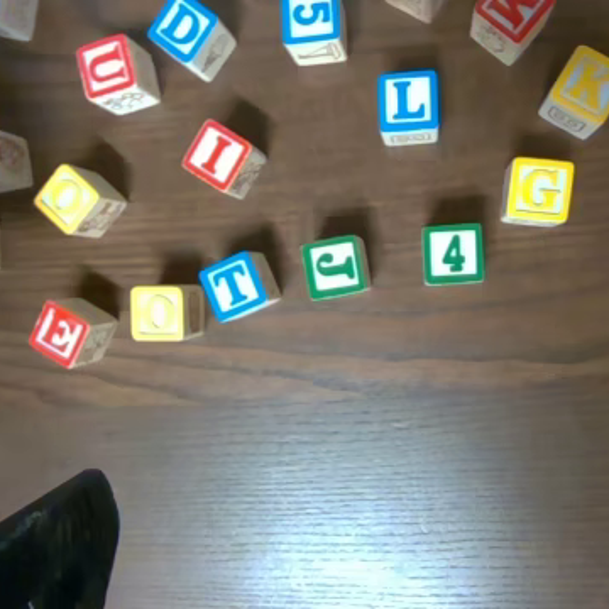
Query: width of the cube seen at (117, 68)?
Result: 3.9 centimetres or so.
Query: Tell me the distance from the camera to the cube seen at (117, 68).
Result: 29.9 centimetres from the camera.
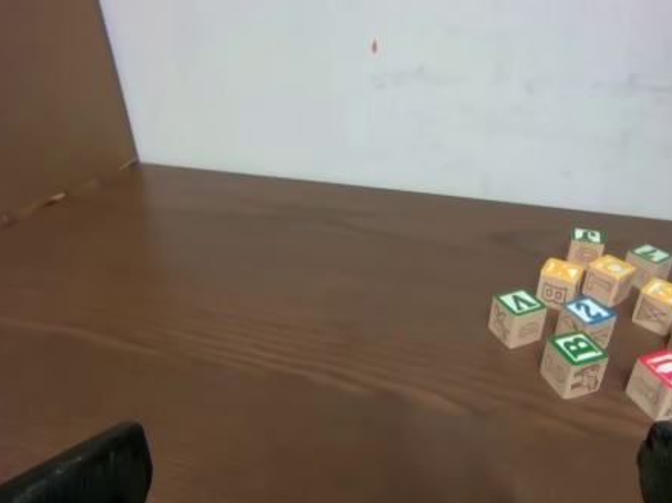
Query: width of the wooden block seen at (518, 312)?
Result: 3.8 centimetres or so.
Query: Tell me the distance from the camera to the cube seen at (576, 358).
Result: 32.0 centimetres from the camera.
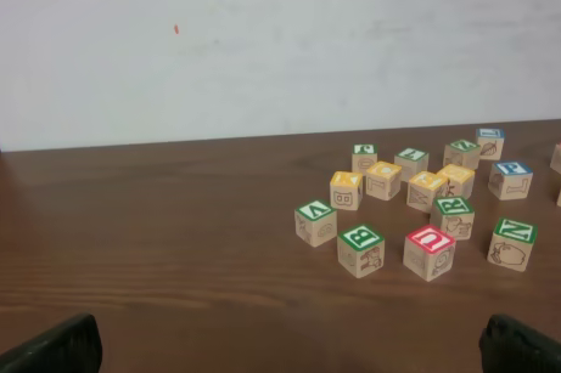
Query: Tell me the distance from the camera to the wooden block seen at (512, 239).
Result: 31.9 centimetres from the camera.
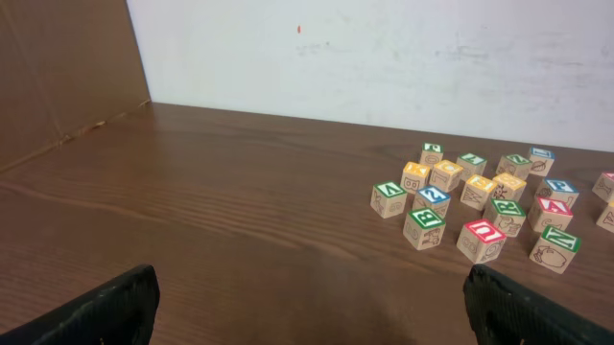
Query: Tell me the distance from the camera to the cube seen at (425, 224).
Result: 31.9 centimetres from the camera.
